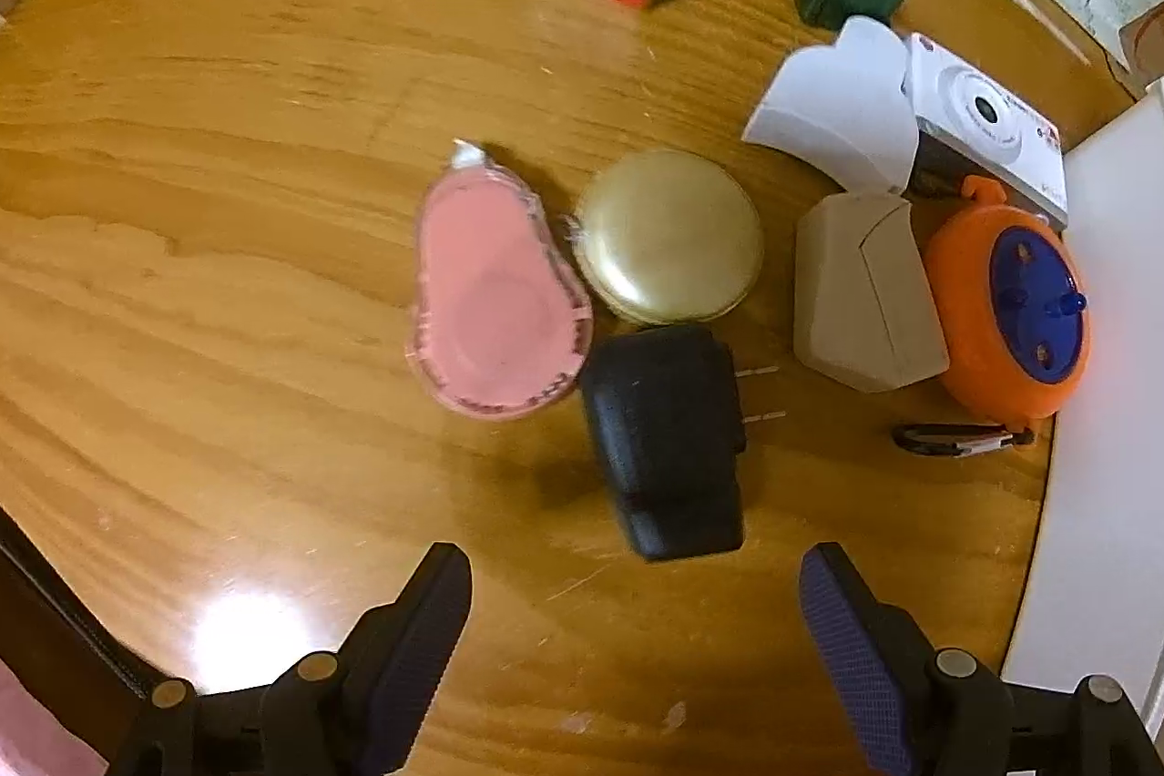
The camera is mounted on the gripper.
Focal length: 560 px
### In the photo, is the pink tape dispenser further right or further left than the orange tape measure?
Left.

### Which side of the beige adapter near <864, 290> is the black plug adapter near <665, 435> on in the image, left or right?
Left.

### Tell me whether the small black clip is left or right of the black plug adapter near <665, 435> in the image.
Right.

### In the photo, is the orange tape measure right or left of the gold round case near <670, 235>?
Right.

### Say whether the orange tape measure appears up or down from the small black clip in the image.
Up.

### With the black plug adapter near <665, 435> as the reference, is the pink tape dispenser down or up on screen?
Up.

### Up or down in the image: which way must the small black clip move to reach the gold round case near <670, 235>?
Up.

